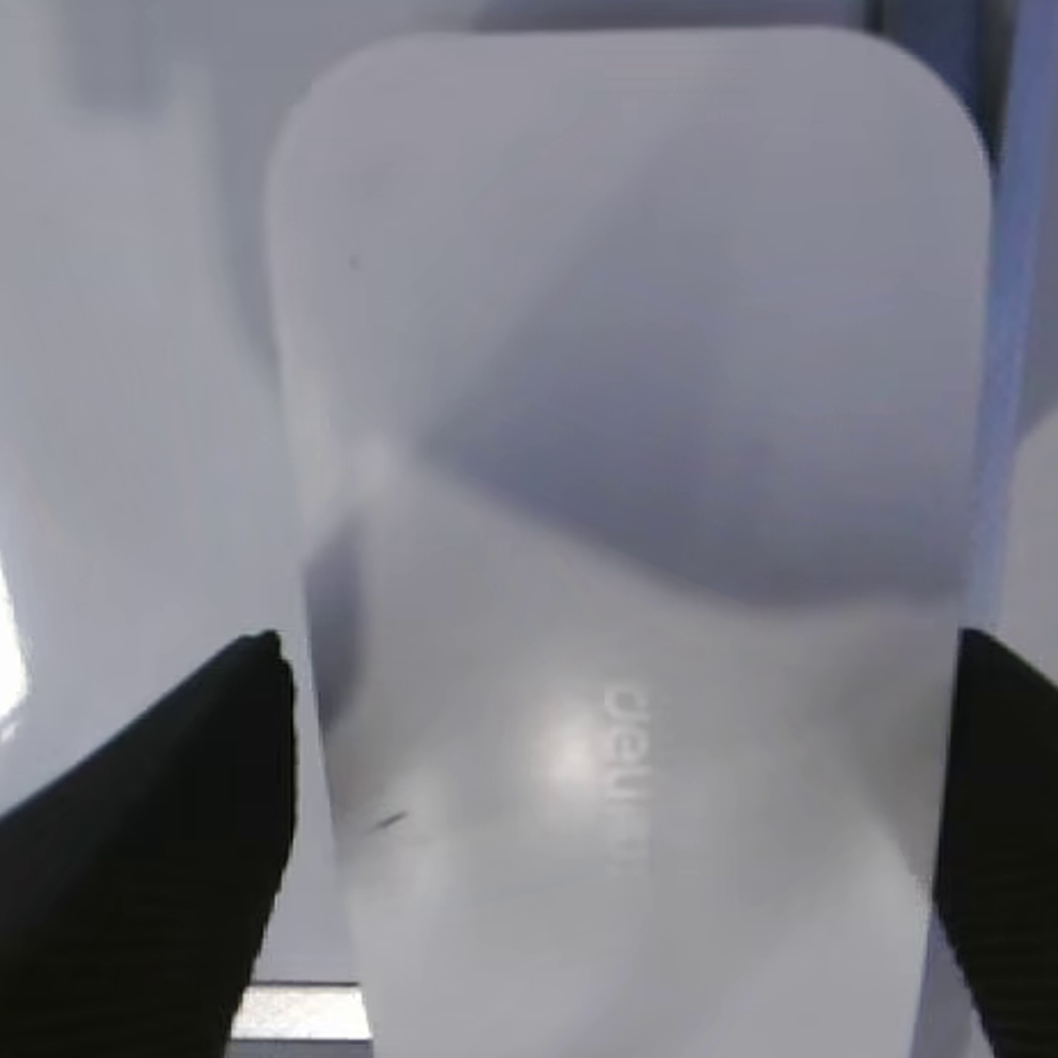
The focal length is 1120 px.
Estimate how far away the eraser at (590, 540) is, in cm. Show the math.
Actual size ≈ 6.2 cm
Edges: (308, 540), (967, 540)
Size in the image = 967 − 308 = 659 px
Distance = focal length × actual size ÷ size in the image = 1120 × 6.2 ÷ 659 = 10.5 cm
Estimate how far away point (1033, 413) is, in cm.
14.1
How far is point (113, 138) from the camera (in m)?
0.12
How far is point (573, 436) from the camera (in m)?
0.10
